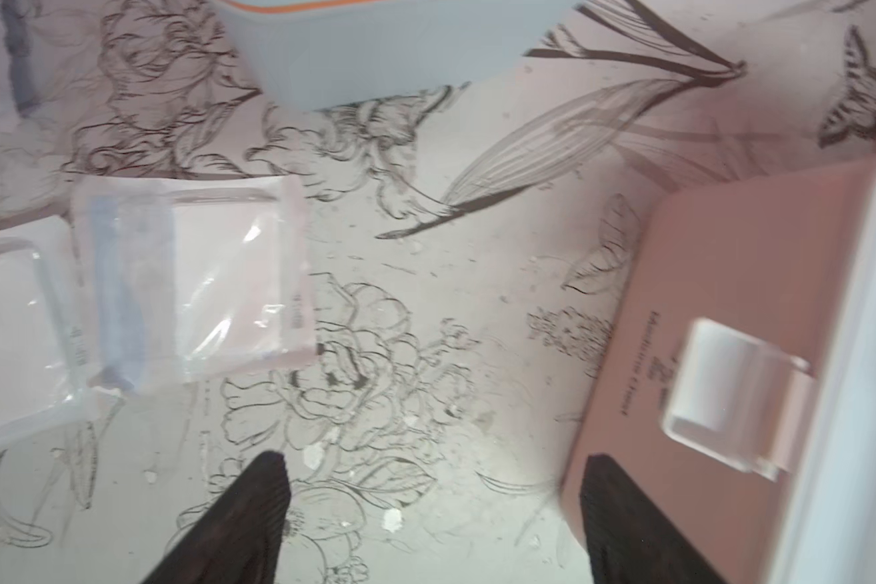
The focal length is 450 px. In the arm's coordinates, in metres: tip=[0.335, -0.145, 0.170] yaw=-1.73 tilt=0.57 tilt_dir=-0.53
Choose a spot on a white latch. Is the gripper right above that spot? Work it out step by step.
White latch: at (741, 395)
Where the gripper would land: (374, 340)
Error right in the image: about 0.134 m
Error up in the image: about -0.008 m
Image right, in the arm's axes = (cos(yaw), sin(yaw)) = (cos(-1.73), sin(-1.73)) = (-0.159, -0.987)
Image up, in the arm's axes = (-sin(yaw), cos(yaw)) = (0.987, -0.159)
Move = error right * image right + error up * image up = 0.134 * (-0.159, -0.987) + (-0.008) * (0.987, -0.159) = (-0.029, -0.131) m
Target = tip + move = (0.335, -0.145) + (-0.029, -0.131) = (0.306, -0.276) m
Length of the move = sqrt((-0.029)^2 + (-0.131)^2) = 0.134 m
Lined up (within 0.02 m)? 0.134 >= 0.02, so no
